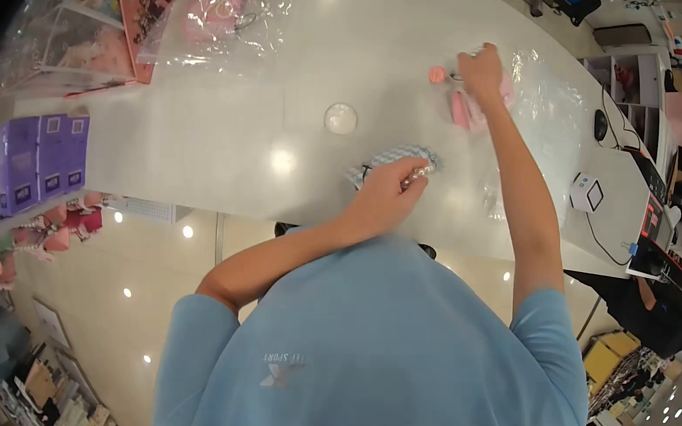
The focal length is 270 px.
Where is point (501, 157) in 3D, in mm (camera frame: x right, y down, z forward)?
(243, -91, 356)

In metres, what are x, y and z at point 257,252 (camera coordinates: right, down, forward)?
(-0.111, 0.050, 0.343)

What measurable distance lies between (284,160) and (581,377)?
1.837 ft

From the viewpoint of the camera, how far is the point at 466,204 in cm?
57.9

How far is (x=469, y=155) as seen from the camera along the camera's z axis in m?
0.529

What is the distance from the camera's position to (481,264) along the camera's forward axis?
4.069 feet

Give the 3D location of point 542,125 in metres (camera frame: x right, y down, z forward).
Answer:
(0.529, -0.252, 0.545)

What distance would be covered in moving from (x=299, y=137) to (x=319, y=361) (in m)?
0.407

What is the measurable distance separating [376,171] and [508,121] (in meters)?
0.230

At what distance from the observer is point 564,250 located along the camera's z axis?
1.876 feet

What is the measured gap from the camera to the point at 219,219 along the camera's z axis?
1.395m

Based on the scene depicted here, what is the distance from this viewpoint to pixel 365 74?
1.587ft

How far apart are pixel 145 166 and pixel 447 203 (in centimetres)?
67.9

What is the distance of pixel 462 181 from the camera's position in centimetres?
56.0

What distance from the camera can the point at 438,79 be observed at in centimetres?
47.3

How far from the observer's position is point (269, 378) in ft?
0.586

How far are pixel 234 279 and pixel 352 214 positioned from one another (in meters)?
0.180

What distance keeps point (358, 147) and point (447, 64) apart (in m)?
0.298
